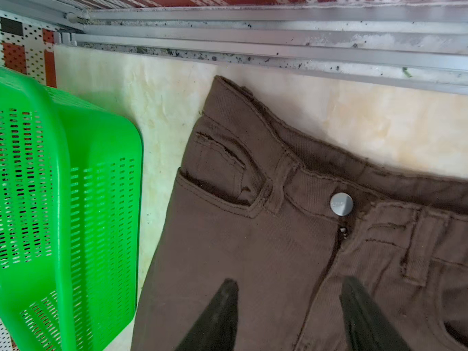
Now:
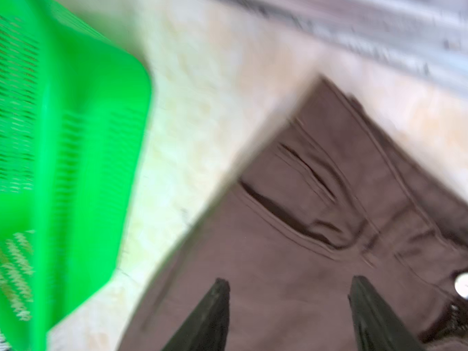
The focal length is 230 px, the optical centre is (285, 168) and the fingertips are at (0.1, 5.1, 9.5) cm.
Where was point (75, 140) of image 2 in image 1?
[83, 190]
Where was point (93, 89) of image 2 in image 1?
[92, 149]
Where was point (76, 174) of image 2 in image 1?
[87, 218]
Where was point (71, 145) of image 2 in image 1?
[80, 195]
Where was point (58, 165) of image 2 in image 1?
[71, 213]
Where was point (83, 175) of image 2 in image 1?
[93, 219]
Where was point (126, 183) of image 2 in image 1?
[131, 222]
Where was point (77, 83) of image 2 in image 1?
[80, 146]
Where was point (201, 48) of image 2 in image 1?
[171, 98]
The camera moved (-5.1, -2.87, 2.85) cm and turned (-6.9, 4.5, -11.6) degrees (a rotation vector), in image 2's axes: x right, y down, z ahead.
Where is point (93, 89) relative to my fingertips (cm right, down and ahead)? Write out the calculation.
Same point in image 1: (92, 149)
Lens distortion: small
With the camera's turn undone = (92, 149) rotated by (6.9, -4.5, 11.6) degrees = (64, 74)
Shift in x = 64 − 93 = -29 px
Pixels from centre = 64 − 285 = -221 px
Depth = (focal length × move right − pixels from centre × move ahead) ÷ shift = (230 × (-5.1) − (-221) × 2.85) ÷ (-29) = (-1173 − (-629.85)) ÷ (-29) = -543.15 ÷ (-29) = 18.7 cm
Right of the camera ≈ -15.7 cm
Down from the camera ≈ -6.0 cm
From the fingertips = (right, down, depth) − fingertips = (-15.7, -6.0, 18.7) − (0.1, 5.1, 9.5) = (-15.8, -11.1, 9.2) cm
Would closing now pinch that exact spot? no
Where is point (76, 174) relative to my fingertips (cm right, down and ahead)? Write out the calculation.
Same point in image 1: (87, 218)
Lens distortion: small, but non-square pixels can throw off triangulation
Depth by eye ≈ 20.1 cm
Right of the camera = (x − centre x) × depth ÷ focal length = (76 − 285) × 20.1 ÷ 230 = -18.3 cm
Down from the camera = (y − centre y) × depth ÷ focal length = (174 − 168) × 20.1 ÷ 230 = 0.5 cm
From the fingertips = (right, down, depth) − fingertips = (-18.3, 0.5, 20.1) − (0.1, 5.1, 9.5) = (-18.4, -4.6, 10.6) cm
Would closing now pinch that exact spot? no
